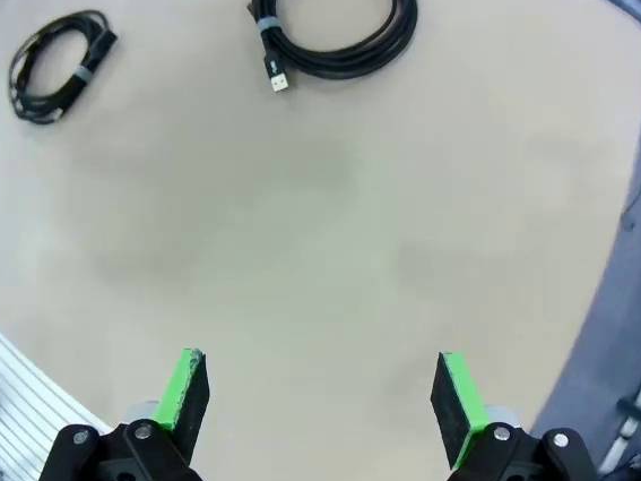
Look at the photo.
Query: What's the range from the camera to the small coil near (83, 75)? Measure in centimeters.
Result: 34.5 centimeters
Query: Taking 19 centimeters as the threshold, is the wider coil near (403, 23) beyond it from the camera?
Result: Yes
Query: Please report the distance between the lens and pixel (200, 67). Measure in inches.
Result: 13.5 inches
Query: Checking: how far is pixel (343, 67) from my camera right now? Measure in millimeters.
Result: 313 millimeters
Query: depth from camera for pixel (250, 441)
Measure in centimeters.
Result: 31.7 centimeters
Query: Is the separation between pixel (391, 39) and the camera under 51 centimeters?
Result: Yes
